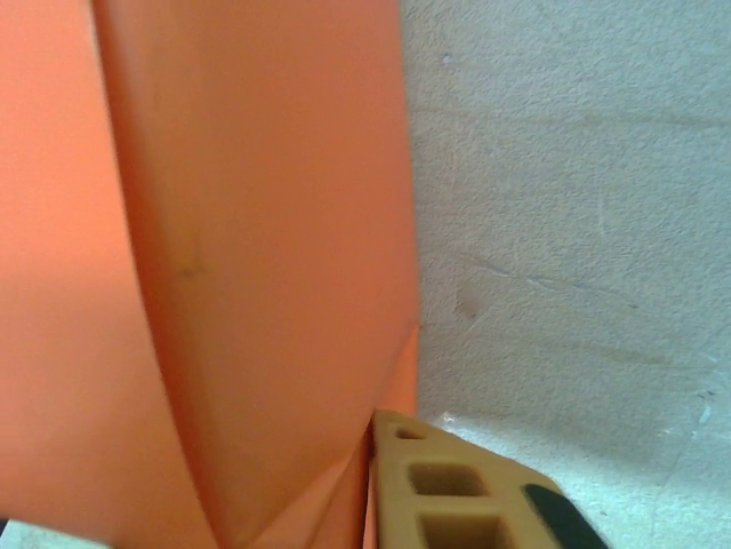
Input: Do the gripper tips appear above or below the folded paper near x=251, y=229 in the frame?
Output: The gripper tips appear below the folded paper near x=251, y=229 in the frame.
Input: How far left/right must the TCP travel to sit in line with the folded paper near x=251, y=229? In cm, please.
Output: About 1.3 centimeters to the left.
